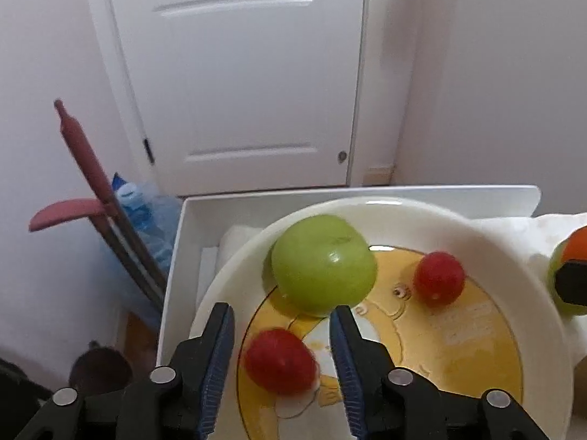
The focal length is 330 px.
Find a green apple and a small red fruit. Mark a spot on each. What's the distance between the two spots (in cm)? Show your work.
Green apple: at (322, 270), depth ≈ 14.7 cm
Small red fruit: at (439, 278), depth ≈ 16.5 cm
Gap across the image ≈ 6.7 cm
Depth gap = 16.5 − 14.7 = 1.8 cm
Straight-line distance = √(gap across the image² + depth gap²) = √(6.7² + 1.8²) = 6.9 cm
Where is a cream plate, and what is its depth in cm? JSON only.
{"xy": [540, 309], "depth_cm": 14.6}
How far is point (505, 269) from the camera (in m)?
0.170
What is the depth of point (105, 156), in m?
0.912
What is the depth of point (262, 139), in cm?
116.3
